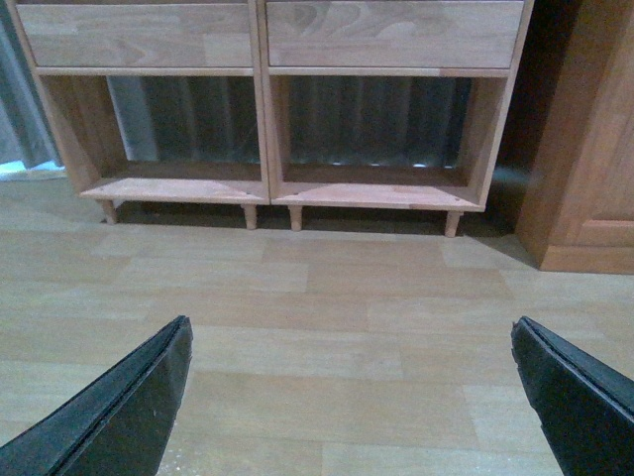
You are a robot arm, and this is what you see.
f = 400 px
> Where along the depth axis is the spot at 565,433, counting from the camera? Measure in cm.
around 8.2 centimetres
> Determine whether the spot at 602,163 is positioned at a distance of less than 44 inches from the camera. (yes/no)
yes
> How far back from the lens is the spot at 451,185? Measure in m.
around 1.242 metres
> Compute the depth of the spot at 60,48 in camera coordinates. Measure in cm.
around 95.1 centimetres
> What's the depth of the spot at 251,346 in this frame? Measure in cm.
around 79.3 centimetres
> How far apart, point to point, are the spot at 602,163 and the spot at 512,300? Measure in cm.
around 36.8 centimetres
